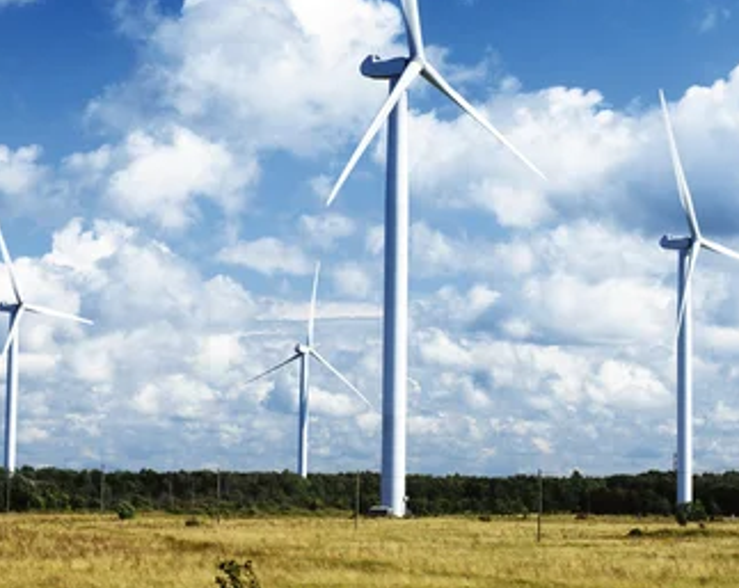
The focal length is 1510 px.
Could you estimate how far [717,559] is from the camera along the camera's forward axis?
67.3 meters

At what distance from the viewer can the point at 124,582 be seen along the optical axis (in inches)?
2065

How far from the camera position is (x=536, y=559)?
218ft

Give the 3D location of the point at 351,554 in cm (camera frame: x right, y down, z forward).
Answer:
(-77, 1152, 6764)

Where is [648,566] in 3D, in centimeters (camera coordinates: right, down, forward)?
(1136, 1108, 6148)

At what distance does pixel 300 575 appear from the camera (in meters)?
56.4

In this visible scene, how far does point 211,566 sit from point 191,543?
17.4m

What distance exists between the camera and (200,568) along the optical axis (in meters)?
59.9

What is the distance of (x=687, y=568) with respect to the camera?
59920 mm

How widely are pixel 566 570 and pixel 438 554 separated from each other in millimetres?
10649

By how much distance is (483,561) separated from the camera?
64.1 meters

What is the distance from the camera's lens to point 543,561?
212 ft

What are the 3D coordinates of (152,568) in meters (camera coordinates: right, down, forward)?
(-8.32, 10.56, 59.47)

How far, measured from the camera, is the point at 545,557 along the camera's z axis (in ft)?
224
